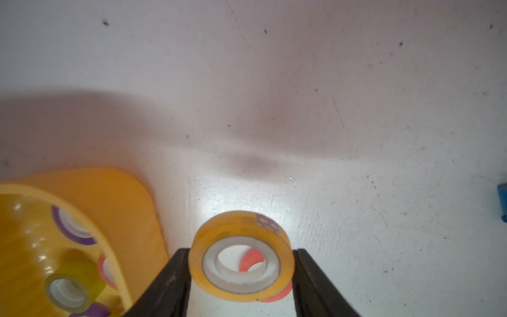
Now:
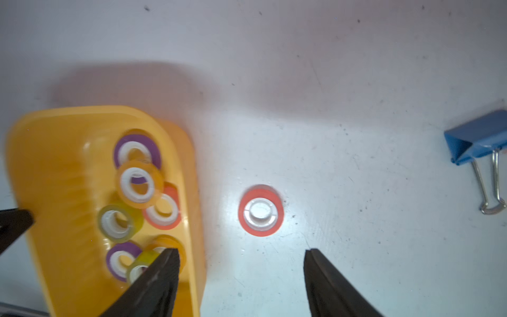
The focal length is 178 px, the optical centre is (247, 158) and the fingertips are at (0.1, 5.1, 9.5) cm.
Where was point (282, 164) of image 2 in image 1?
[291, 221]
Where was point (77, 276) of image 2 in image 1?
out of view
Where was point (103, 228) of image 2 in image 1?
[54, 297]
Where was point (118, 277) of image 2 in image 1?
out of view
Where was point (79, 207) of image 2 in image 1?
[22, 276]
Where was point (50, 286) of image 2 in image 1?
out of view
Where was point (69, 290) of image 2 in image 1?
out of view
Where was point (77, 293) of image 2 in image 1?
out of view
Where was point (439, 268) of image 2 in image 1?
out of view
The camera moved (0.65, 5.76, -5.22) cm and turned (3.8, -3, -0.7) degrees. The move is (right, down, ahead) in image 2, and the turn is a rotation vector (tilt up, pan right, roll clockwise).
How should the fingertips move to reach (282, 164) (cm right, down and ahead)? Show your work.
In image 1: (291, 221)
Lens distortion: small
Corrected for the turn = (291, 221) rotated by (-3.8, 3, 0.7) degrees = (301, 236)
Shift in y = 236 − 164 = 72 px
Pixels from centre = 236 − 158 = 78 px
Depth = (focal length × move down − pixels from centre × move ahead) ÷ shift = (178 × 5.76 − 78 × (-5.22)) ÷ 72 = (1025.28 − (-407.16)) ÷ 72 = 1432.44 ÷ 72 = 19.9 cm
Right of the camera = (x − centre x) × depth ÷ focal length = (282 − 247) × 19.9 ÷ 178 = 3.9 cm
Down from the camera = (y − centre y) × depth ÷ focal length = (164 − 158) × 19.9 ÷ 178 = 0.7 cm
Offset = (right, down, depth) − fingertips = (3.9, 0.7, 19.9) − (0.1, 5.1, 9.5) = (3.8, -4.4, 10.4) cm
Between the fingers? no
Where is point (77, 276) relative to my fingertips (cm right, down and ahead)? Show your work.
In image 1: out of view, so can't triangulate
Estimated depth ≈ 21.8 cm
Right of the camera ≈ -20.8 cm
Down from the camera ≈ 13.6 cm
Offset = (right, down, depth) − fingertips = (-20.8, 13.6, 21.8) − (0.1, 5.1, 9.5) = (-20.9, 8.5, 12.3) cm
Between the fingers? no
